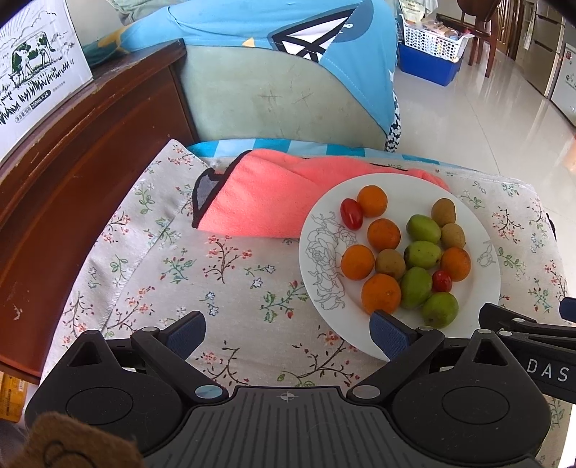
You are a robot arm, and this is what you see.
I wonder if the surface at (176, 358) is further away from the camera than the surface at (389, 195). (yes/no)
No.

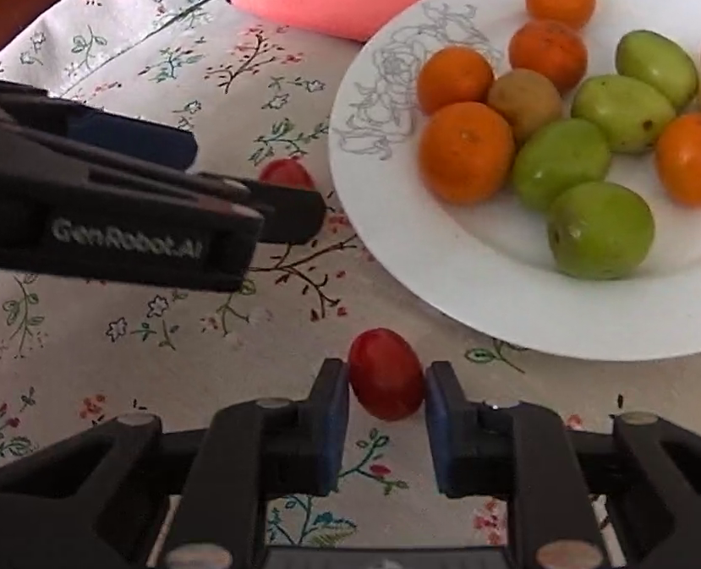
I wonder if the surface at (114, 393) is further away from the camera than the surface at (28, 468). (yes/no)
Yes.

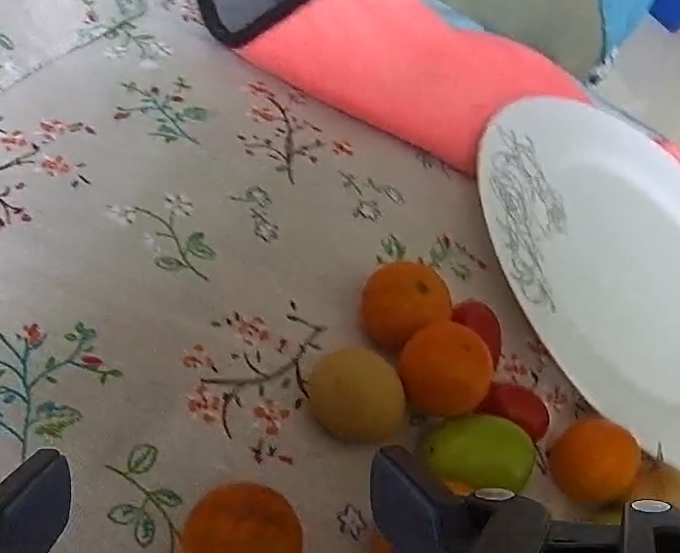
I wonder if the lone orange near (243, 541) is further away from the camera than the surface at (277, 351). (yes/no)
No.

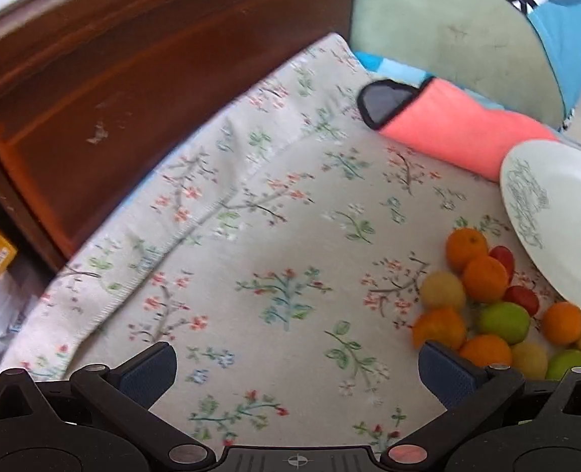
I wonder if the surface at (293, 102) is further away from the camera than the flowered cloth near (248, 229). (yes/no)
Yes.

